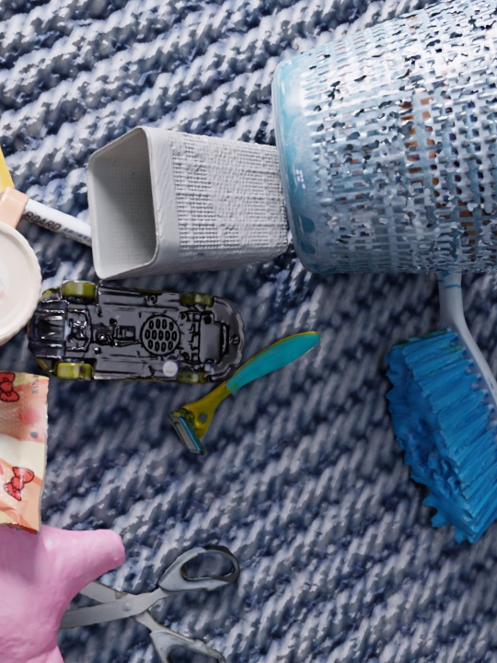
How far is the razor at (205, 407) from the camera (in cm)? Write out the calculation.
Edge pixels: (178, 436), (320, 338)
Physical span parallel to the image plane: about 12.9 cm
Span in pixels = sqrt((320 - 178)^2 + (436 - 338)^2) = 173 px
Focal length: about 840 px
Depth = focal length * physical span / span in pixels = 840 * 12.9 / 173 = 62.6 cm
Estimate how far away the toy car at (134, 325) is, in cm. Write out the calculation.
Edge pixels: (26, 329), (244, 333)
Physical span parallel to the image plane: about 15.6 cm
Span in pixels = sqrt((244 - 26)^2 + (333 - 329)^2) = 218 px
Depth = focal length * physical span / span in pixels = 840 * 15.6 / 218 = 60.1 cm
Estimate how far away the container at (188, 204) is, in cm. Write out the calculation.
Edge pixels: (87, 202), (285, 202)
Physical span parallel to the image plane: about 13.8 cm
Span in pixels = 285 - 87 = 198 px
Depth = focal length * physical span / span in pixels = 840 * 13.8 / 198 = 58.5 cm
